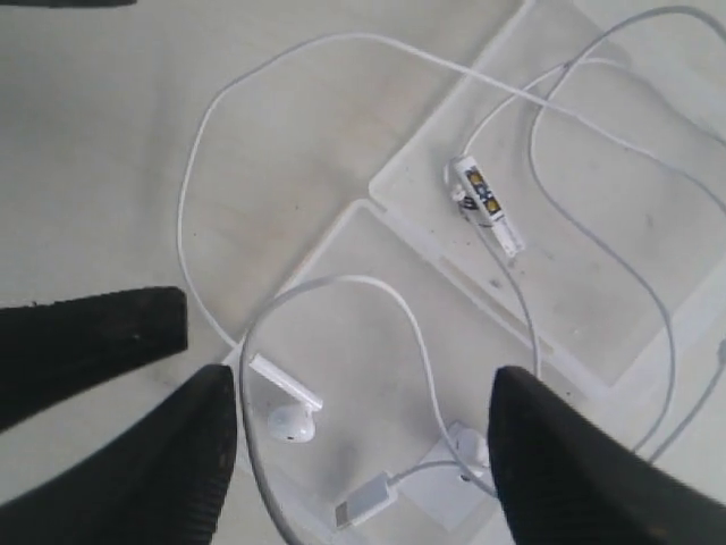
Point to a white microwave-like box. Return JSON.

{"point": null}

Can you tell how far the plug at (365, 496) is from the camera in inches? Roughly is fine. Return JSON.

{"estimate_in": 7}

How much distance separates the camera from the point at (492, 516) in inches? Roughly is fine. Return JSON.

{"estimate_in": 8}

